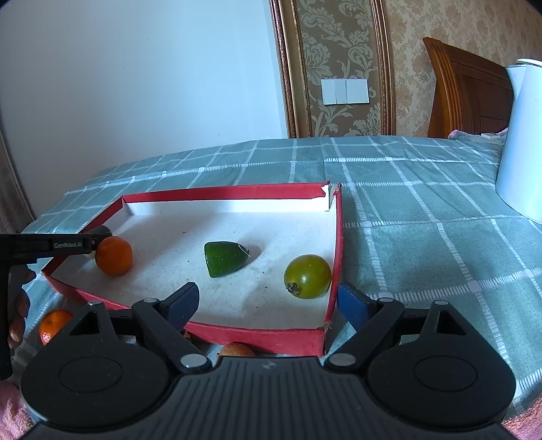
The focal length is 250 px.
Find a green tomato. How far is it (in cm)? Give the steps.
Pixel: (307, 277)
Edge pixels: (307, 254), (307, 298)
Size in pixels = 298 − 254 = 44 px
Physical size ≈ 3.2 cm
Depth = focal length × physical size / size in pixels = 250 × 3.2 / 44 = 18.2 cm
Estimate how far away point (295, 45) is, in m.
0.626
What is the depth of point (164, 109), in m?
0.762
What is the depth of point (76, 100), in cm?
66.2
